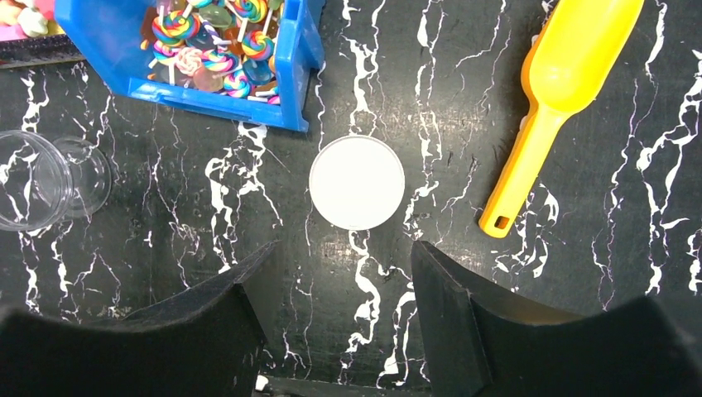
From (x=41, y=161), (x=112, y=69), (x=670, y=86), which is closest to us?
(x=112, y=69)

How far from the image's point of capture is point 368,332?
34.9 cm

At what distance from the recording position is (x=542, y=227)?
0.33m

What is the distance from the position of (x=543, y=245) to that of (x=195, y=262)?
1.088 ft

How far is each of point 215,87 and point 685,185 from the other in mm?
417

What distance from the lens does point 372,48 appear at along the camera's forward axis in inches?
12.53

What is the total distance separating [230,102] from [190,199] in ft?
0.39

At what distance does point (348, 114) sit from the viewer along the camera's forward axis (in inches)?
12.84

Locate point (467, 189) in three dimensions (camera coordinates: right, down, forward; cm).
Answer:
(10.6, -1.1, 32.8)

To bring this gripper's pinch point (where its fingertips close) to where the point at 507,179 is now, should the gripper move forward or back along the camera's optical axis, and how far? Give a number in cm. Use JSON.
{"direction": "forward", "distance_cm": 14.7}

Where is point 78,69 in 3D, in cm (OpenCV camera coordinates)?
(-25.9, -12.6, 33.6)

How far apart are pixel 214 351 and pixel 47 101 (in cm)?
39.6

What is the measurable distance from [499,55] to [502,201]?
0.13 m

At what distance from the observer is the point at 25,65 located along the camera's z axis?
0.34 m

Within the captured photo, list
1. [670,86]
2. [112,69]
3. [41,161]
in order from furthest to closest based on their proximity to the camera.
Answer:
1. [41,161]
2. [670,86]
3. [112,69]

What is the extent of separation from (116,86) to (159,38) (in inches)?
1.99

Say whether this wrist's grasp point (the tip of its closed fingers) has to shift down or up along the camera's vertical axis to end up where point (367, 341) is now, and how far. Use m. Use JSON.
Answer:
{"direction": "down", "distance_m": 0.118}

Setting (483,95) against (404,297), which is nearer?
(483,95)

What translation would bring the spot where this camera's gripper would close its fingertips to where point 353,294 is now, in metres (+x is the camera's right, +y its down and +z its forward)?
(0.003, 0.070, 0.196)

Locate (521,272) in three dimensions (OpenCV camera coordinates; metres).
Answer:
(0.158, 0.066, 0.333)

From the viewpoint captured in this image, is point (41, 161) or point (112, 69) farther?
point (41, 161)

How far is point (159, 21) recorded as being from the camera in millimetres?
278

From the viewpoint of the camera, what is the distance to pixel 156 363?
5.4 cm

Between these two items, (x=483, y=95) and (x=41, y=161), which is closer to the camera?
(x=483, y=95)

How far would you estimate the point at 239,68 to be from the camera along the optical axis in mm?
291

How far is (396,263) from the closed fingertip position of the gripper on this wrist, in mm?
199

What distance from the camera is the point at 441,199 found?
12.99 inches
